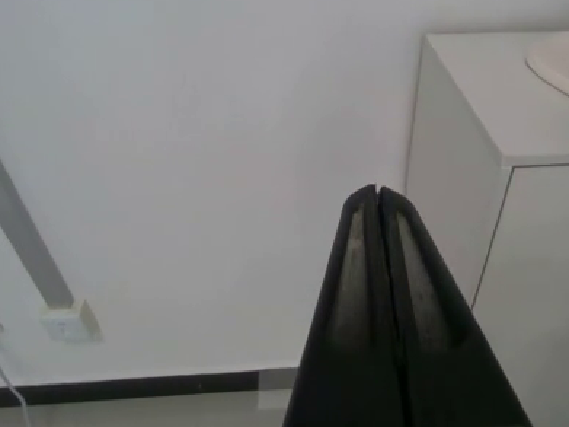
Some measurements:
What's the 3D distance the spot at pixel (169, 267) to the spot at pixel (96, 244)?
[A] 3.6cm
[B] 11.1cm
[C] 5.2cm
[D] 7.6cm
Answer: B
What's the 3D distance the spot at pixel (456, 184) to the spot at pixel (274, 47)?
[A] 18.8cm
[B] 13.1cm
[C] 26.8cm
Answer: C
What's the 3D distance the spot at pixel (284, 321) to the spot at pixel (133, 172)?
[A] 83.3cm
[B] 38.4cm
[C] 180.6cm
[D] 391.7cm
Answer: B
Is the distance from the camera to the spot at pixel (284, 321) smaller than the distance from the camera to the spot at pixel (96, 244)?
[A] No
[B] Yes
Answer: A
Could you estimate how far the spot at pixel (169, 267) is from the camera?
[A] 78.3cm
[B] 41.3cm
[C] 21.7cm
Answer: A
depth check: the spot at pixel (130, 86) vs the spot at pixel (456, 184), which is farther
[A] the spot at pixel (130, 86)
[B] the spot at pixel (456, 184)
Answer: A
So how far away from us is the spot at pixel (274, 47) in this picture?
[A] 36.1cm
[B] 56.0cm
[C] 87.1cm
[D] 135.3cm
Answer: B
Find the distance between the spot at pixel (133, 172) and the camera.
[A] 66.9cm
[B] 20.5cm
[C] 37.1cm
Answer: A
